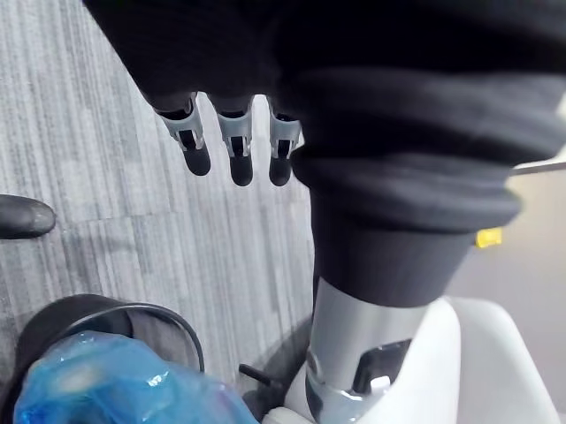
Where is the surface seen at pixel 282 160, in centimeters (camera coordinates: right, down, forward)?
(-0.4, -3.5, 15.7)

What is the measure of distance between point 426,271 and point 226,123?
0.378 ft

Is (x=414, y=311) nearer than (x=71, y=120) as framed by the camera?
Yes

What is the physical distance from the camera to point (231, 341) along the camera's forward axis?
667 mm

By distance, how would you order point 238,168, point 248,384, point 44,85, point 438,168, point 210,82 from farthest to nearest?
1. point 248,384
2. point 44,85
3. point 238,168
4. point 210,82
5. point 438,168

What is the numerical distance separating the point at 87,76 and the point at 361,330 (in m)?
0.618

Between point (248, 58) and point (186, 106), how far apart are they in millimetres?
62

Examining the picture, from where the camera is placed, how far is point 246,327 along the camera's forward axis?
704mm

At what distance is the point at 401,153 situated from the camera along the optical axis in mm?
55

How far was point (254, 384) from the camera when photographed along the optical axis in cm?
71.1

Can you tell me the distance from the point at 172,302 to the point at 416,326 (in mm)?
583

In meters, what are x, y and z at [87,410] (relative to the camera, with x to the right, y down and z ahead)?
(-0.158, 0.150, 0.206)

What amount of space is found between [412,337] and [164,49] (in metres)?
0.103

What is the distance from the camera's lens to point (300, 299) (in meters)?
0.856

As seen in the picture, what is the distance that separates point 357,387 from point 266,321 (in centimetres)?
71.8

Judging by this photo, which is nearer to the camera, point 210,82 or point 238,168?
point 210,82

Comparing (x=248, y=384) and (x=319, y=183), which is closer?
(x=319, y=183)

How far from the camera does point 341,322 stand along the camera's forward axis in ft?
0.245

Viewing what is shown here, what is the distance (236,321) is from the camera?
0.681m

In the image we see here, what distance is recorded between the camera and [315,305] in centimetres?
8.6

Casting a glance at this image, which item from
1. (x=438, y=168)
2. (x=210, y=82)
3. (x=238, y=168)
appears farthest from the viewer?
(x=238, y=168)

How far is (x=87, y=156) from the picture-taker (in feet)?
1.543

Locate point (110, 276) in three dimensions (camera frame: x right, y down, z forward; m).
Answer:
(-0.327, 0.104, 0.487)
